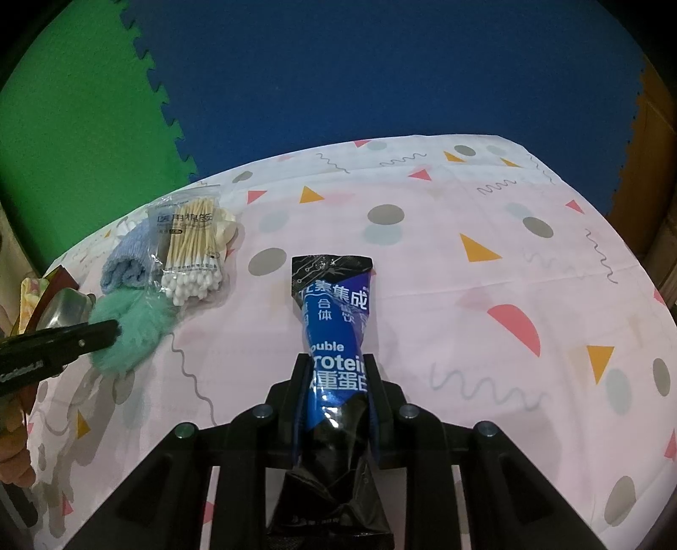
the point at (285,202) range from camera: 25.3 centimetres
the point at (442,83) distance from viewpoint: 27.0 centimetres
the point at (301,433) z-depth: 7.7 centimetres
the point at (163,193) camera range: 39.1 centimetres
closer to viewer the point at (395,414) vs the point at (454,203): The point at (395,414)
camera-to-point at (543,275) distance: 14.0 centimetres
